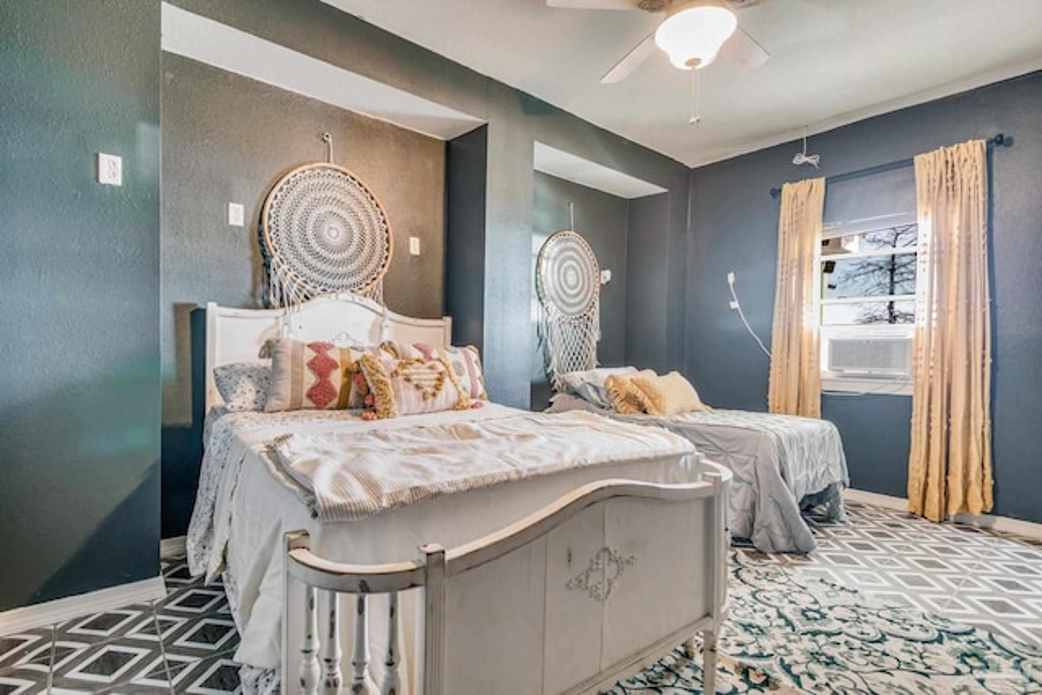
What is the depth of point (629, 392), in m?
3.338
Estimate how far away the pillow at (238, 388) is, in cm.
226.4
